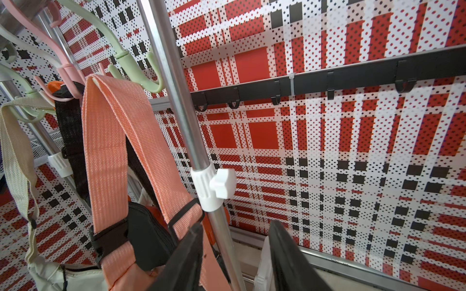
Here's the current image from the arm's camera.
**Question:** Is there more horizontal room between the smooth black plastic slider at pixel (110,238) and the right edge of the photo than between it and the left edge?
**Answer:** yes

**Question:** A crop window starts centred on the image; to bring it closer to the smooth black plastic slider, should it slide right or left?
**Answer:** left

